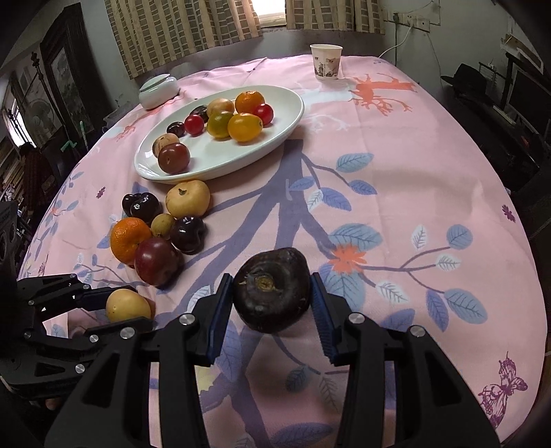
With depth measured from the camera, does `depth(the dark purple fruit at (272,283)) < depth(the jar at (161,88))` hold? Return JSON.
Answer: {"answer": "yes"}
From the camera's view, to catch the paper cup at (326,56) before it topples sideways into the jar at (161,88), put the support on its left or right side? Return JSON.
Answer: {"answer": "left"}
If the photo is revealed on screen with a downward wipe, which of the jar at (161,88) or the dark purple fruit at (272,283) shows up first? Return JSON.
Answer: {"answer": "the jar"}
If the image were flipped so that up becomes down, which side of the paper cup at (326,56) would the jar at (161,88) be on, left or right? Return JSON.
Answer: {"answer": "left"}
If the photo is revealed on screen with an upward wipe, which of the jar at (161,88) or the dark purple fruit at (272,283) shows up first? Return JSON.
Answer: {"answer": "the dark purple fruit"}
